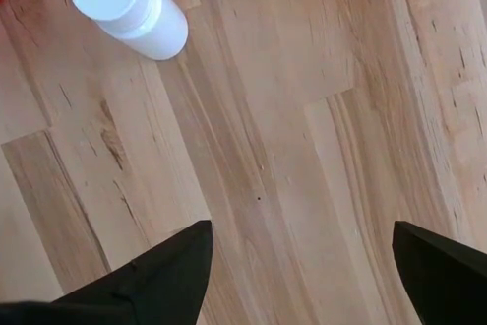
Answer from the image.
[request] In a vertically flipped version of this photo, is the white cap at (117, 19) on the right or left?
[reply] left
[request] Would the white cap at (117, 19) survive a crop that discards everything to the left of the gripper?
[reply] no
